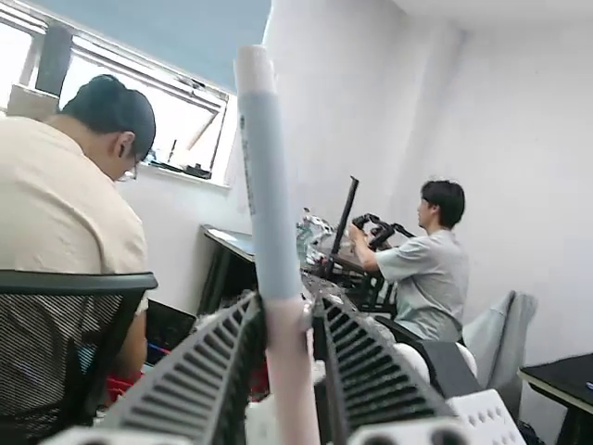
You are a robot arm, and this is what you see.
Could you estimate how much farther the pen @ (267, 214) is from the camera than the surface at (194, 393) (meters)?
0.03
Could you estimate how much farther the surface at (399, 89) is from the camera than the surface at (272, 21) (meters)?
0.65
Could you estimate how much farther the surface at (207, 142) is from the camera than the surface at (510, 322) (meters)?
0.89
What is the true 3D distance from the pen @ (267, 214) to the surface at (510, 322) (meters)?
1.97
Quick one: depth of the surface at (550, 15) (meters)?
2.73
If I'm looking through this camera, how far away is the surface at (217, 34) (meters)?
2.51
